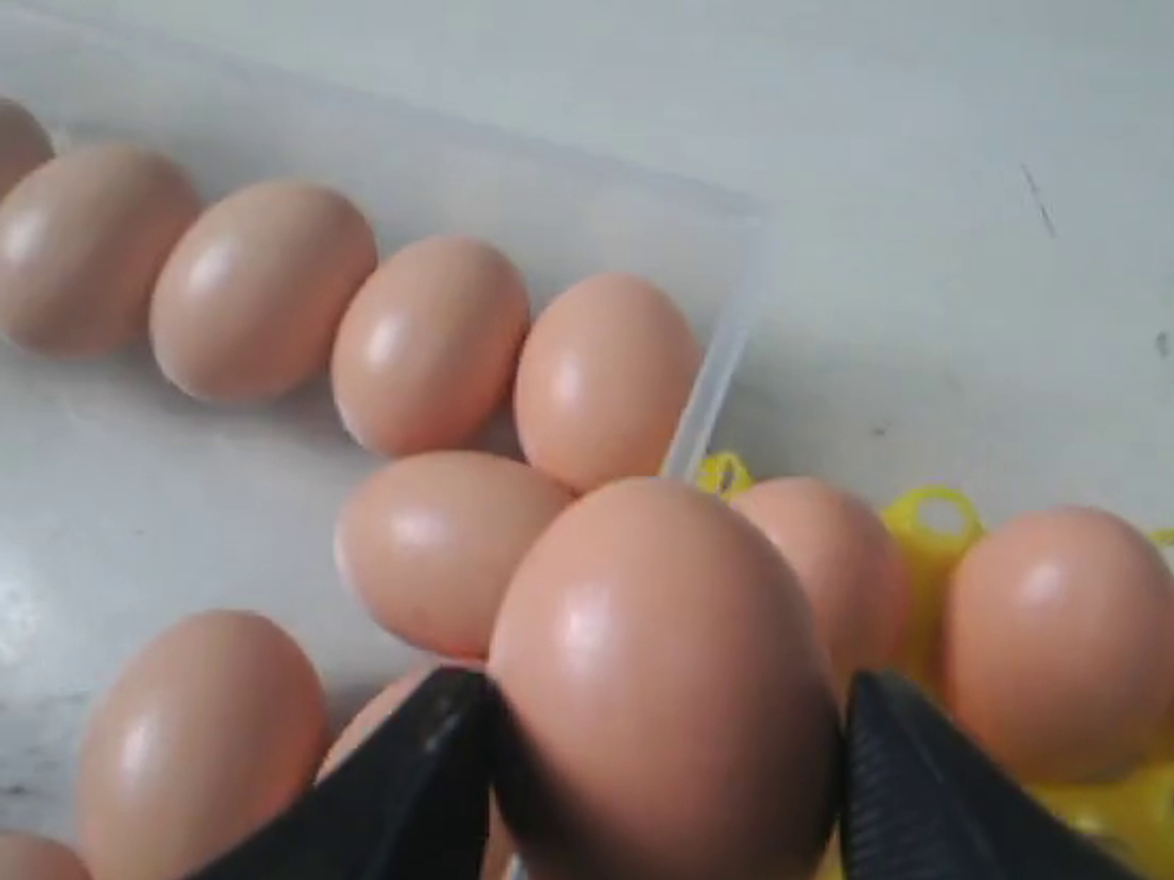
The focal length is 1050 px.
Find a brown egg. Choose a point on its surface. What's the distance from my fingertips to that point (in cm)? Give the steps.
Where the fingertips would meet: at (673, 743), depth ≈ 12.0 cm
Brown egg: at (668, 787), depth ≈ 10.5 cm
Forward = object depth - fingertip depth = 10.5 - 12.0 = -1.5 cm
Right of the fingertips ≈ 0.0 cm
Down from the fingertips ≈ 0.0 cm
Total distance = sqrt(forward^2 + right^2 + down^2) = sqrt((-1.5)^2 + 0.0^2 + 0.0^2) = 1.5 cm
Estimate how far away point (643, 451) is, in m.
0.223
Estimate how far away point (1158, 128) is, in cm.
32.5
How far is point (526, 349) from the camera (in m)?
0.239
